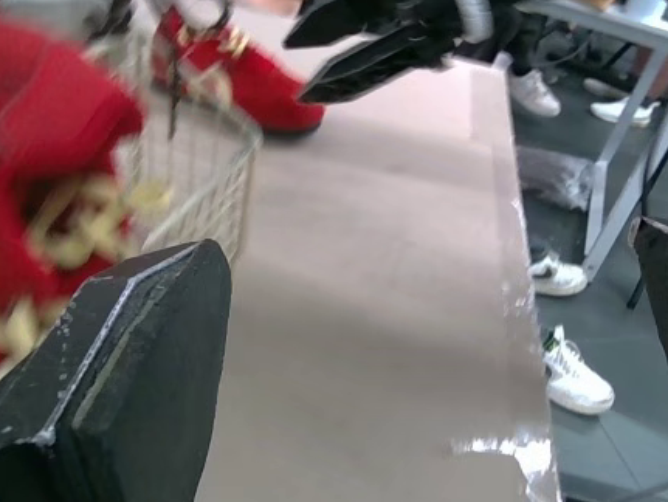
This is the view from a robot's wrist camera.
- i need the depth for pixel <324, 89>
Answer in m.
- About 0.354 metres.
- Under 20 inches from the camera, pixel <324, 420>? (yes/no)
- Yes.
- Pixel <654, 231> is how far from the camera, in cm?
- About 9.4 centimetres.
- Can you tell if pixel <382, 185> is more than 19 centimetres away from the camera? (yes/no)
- Yes.
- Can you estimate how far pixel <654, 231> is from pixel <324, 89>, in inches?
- About 11.1 inches.
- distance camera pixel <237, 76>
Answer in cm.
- About 46.1 centimetres.
